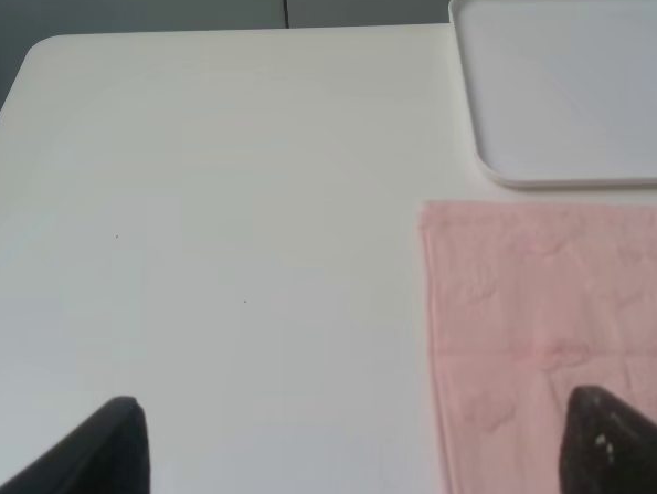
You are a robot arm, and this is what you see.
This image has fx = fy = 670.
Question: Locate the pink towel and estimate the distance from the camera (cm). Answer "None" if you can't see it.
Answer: (546, 339), 41 cm

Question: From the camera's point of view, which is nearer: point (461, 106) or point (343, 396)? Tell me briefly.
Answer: point (343, 396)

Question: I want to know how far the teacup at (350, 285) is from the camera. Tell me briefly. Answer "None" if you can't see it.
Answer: None

